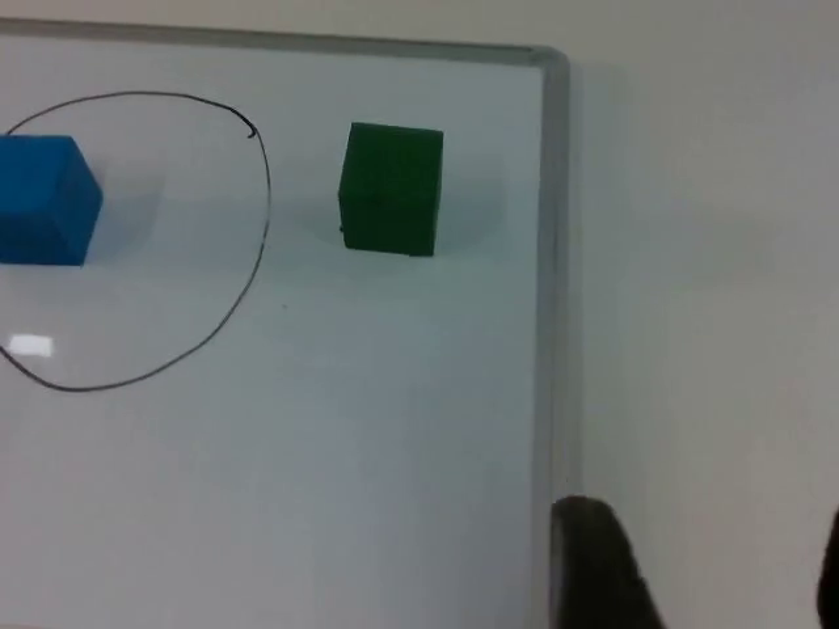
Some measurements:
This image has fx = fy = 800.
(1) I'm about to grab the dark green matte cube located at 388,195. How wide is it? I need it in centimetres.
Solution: 5.0 centimetres
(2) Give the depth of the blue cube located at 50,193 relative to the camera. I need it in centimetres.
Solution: 40.6 centimetres
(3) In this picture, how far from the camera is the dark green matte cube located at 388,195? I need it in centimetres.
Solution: 40.2 centimetres
